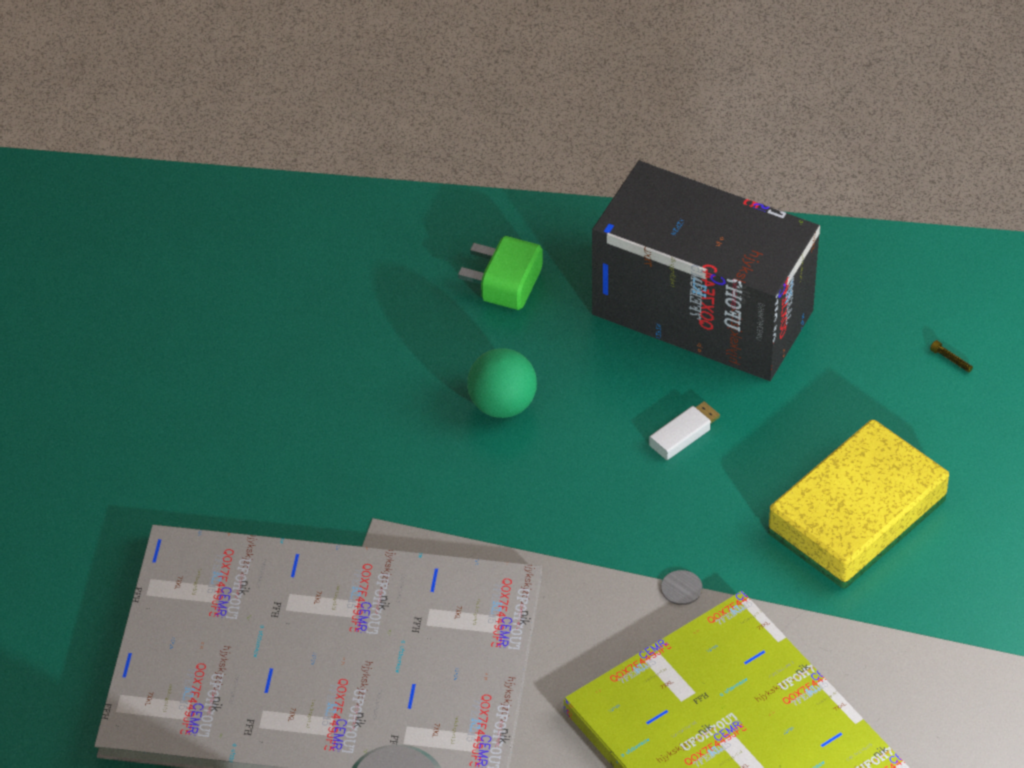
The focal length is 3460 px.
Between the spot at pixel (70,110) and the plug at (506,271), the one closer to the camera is the plug at (506,271).
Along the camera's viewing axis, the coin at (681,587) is 2.05 m out.
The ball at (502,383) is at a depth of 2.11 m.
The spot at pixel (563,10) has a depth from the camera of 3.39 m.
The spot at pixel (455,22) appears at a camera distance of 3.39 m.
